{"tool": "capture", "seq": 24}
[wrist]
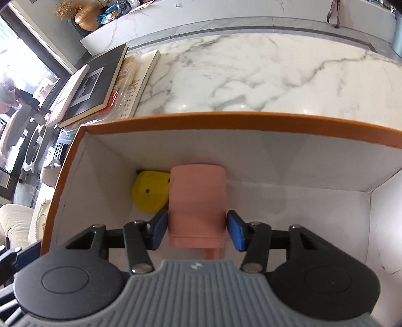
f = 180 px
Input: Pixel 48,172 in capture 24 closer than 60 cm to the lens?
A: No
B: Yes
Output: B
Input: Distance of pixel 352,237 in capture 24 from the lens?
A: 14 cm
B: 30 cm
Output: A
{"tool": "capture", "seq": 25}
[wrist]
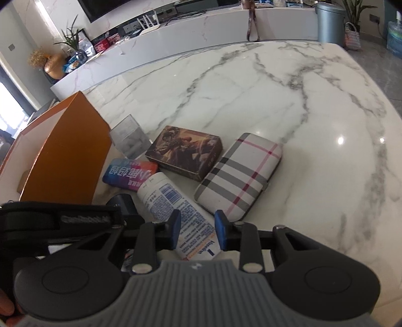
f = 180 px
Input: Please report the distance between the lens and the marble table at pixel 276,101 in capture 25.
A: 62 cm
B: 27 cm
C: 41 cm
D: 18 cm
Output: B
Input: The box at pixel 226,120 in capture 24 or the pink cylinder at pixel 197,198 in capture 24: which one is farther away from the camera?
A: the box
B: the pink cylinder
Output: B
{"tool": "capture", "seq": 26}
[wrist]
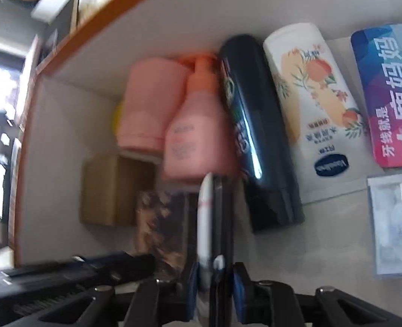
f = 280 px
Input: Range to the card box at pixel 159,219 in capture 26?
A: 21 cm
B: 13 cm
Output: A
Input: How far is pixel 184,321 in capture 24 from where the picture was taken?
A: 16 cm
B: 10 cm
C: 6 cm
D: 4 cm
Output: D
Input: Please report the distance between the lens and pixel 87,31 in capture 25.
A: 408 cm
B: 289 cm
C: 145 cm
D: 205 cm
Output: C
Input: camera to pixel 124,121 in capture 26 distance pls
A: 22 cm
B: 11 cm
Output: A
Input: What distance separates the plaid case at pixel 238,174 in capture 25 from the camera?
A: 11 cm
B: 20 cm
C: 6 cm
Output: B
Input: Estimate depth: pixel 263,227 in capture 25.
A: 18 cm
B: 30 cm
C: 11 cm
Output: A
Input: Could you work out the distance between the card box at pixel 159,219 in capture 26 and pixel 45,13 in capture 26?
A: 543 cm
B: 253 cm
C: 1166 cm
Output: B
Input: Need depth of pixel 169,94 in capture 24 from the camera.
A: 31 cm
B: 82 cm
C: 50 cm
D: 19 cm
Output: A
